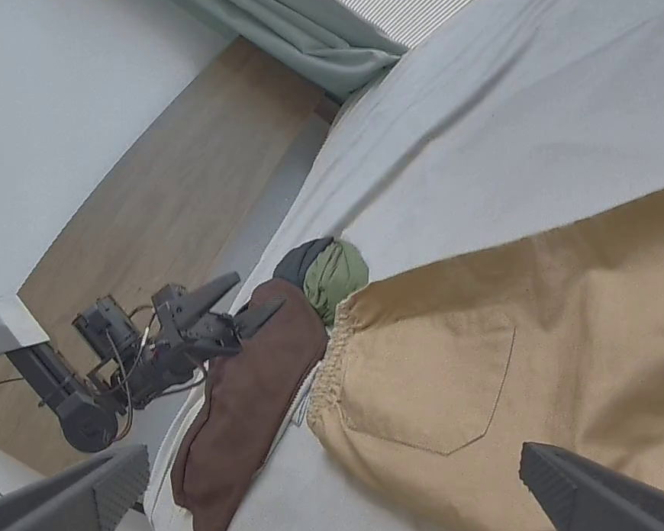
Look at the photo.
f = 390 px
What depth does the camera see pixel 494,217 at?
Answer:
395 millimetres
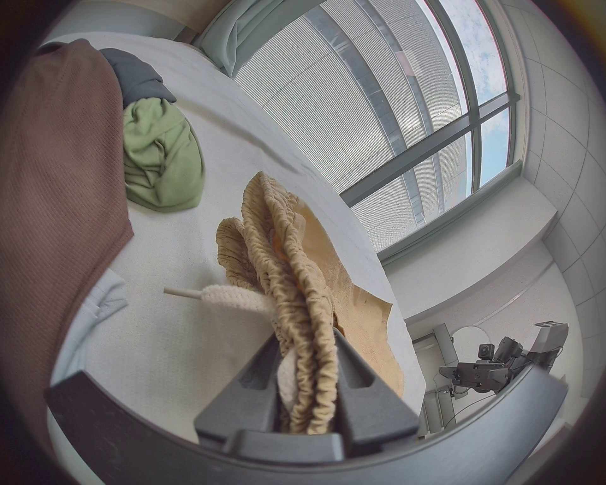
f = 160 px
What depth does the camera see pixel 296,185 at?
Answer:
437 millimetres
